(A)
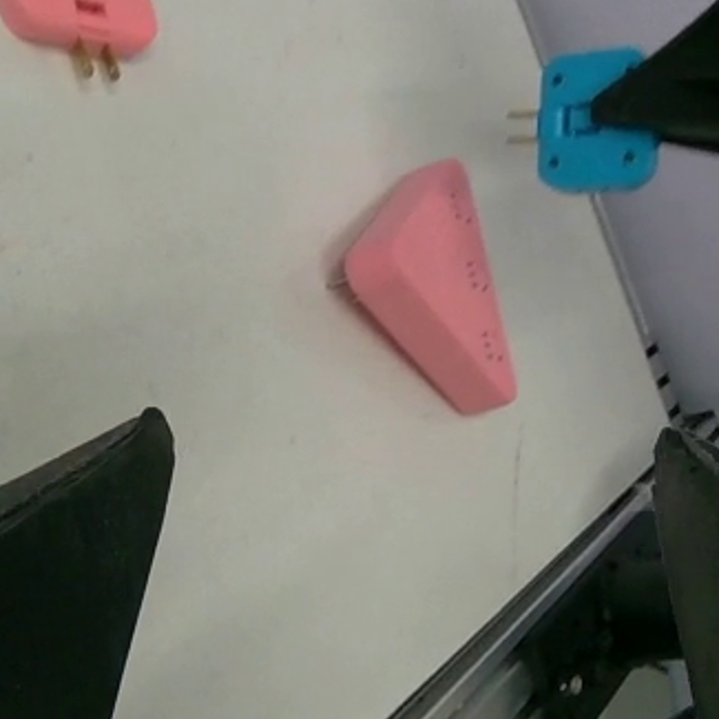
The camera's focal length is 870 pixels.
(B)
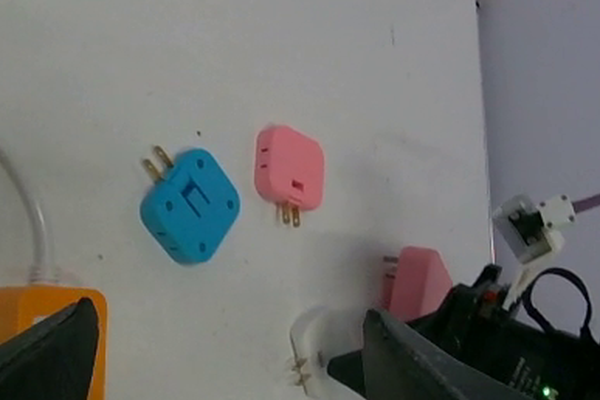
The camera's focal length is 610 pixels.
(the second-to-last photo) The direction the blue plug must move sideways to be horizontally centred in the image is left.
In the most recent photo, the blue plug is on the left.
